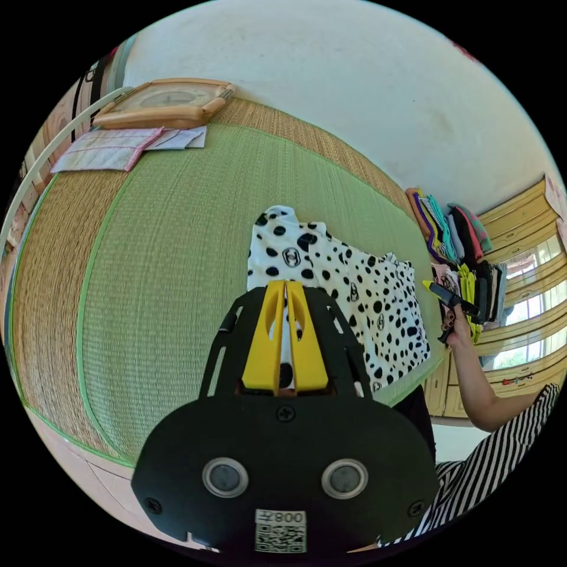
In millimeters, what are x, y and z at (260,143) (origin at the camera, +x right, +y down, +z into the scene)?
(-94, -572, 506)

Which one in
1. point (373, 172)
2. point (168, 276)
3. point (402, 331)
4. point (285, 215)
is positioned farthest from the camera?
point (373, 172)

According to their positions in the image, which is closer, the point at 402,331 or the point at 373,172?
the point at 402,331

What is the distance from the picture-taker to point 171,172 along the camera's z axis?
332 mm

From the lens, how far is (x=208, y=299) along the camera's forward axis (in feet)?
1.07

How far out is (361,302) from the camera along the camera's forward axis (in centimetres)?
48.9

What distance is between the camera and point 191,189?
1.156 ft

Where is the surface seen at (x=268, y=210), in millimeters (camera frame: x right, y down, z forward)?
(-41, -200, 400)

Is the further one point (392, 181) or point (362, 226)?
point (392, 181)

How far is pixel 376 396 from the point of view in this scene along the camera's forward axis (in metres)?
0.45

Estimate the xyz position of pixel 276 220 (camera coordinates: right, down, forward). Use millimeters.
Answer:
(-22, -174, 406)

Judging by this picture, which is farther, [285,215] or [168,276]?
[285,215]

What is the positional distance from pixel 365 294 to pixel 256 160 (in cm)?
58.9

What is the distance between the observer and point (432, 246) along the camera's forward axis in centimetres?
106.9

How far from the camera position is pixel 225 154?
426 millimetres

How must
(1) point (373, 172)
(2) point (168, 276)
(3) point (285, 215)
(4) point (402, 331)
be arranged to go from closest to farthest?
(2) point (168, 276), (3) point (285, 215), (4) point (402, 331), (1) point (373, 172)

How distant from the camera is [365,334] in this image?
460 mm

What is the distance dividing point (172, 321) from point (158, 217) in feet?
0.80

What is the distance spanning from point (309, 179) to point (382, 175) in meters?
0.93

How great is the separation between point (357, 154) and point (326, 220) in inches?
34.30

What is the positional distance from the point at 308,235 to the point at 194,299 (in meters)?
0.34

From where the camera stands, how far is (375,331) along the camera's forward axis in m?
0.50

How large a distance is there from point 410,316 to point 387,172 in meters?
1.28
